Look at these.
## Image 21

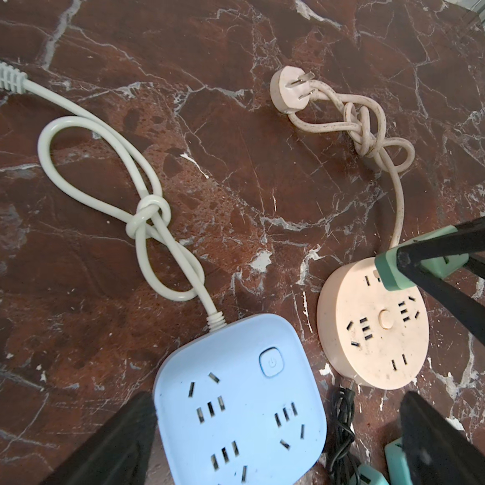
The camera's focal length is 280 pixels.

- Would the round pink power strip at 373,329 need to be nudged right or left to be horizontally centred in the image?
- left
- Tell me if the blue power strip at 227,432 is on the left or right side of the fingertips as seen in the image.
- left
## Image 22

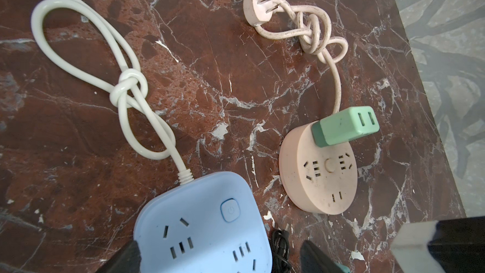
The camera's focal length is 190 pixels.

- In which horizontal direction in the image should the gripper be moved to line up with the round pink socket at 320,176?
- right
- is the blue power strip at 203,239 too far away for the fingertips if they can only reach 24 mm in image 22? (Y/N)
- Y
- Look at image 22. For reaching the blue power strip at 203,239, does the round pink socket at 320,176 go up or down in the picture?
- down
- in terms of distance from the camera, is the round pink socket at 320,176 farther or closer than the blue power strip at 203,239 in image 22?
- farther
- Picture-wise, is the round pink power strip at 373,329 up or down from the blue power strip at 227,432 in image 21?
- up
